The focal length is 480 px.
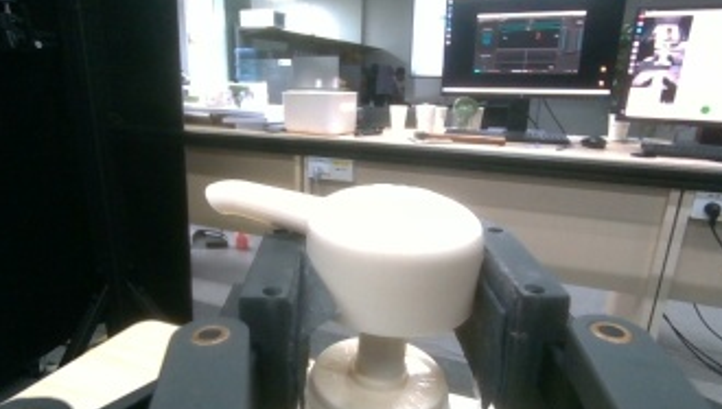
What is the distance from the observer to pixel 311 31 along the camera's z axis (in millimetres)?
4759

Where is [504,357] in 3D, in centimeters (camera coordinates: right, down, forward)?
(2.3, 2.5, 7.8)

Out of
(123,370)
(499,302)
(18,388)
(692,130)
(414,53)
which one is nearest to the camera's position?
(499,302)

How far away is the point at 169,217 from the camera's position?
1402 millimetres

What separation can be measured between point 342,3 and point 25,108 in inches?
149.12

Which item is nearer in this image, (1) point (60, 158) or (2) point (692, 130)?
(1) point (60, 158)

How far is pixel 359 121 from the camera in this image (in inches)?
74.43

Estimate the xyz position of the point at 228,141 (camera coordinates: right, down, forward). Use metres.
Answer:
(-0.348, -0.166, 1.241)

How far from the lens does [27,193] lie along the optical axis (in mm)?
1272

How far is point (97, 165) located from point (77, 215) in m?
0.203

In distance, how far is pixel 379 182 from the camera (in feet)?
5.471

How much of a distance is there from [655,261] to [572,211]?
0.283 metres

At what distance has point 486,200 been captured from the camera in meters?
1.569

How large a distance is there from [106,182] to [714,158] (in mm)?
1766

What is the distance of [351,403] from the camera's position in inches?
3.51

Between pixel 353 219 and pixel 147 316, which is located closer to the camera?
pixel 353 219

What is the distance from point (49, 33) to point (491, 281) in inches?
56.82

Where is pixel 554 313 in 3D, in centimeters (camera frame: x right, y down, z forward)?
(3.0, 1.7, 7.5)

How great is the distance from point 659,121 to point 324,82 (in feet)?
12.383

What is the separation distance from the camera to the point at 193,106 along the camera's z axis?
2.016 meters

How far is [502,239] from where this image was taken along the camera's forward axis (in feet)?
0.312

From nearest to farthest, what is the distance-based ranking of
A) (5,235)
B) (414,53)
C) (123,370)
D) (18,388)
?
(123,370)
(5,235)
(18,388)
(414,53)

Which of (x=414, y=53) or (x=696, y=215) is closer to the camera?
(x=696, y=215)
